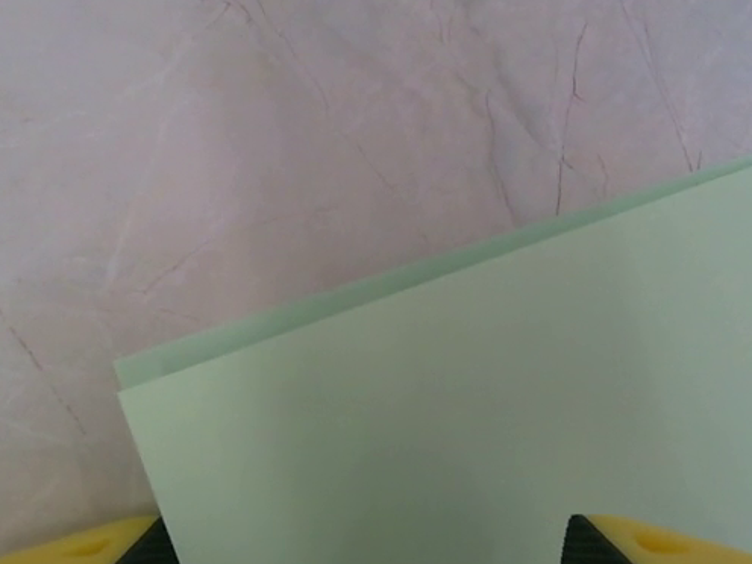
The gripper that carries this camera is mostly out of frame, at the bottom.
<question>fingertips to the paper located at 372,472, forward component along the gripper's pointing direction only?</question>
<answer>I'd say 1.6 cm.</answer>
